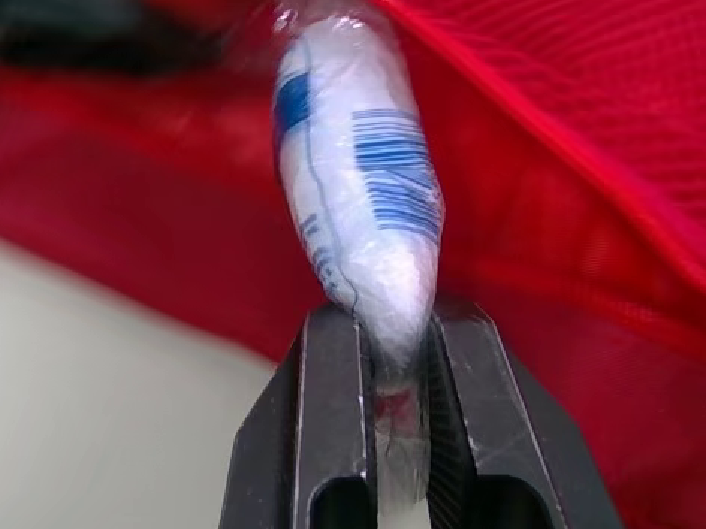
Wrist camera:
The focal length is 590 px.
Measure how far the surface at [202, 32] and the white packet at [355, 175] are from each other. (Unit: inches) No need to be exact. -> Roughly 2 in
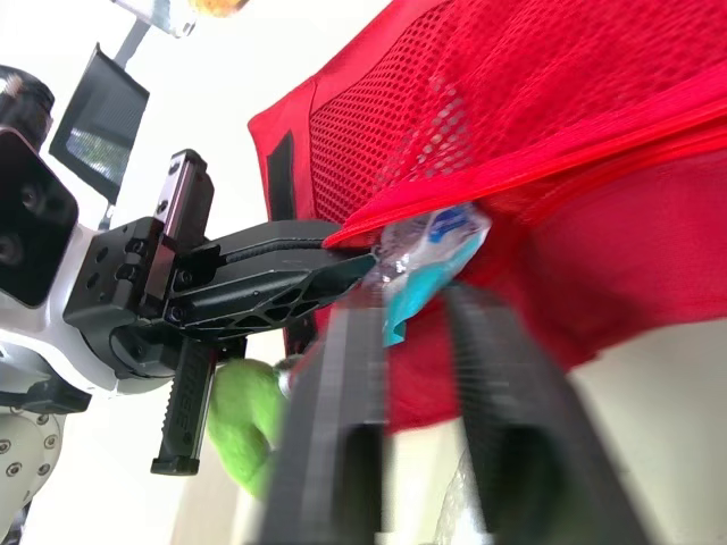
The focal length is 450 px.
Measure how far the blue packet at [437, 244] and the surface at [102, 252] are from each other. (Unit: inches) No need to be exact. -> Roughly 5 in
